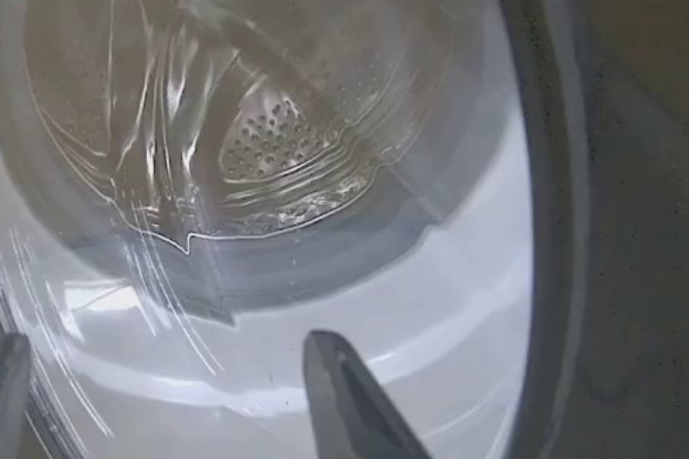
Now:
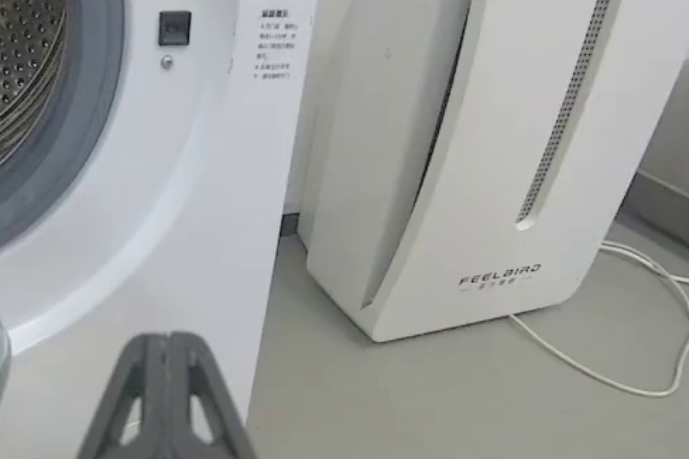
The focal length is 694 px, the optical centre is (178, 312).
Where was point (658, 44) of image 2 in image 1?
out of view
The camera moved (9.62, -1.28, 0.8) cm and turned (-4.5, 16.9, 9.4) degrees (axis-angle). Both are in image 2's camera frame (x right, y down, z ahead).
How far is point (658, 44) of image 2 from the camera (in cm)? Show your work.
In image 1: out of view, so can't triangulate
Depth by eye ~ 81.0 cm
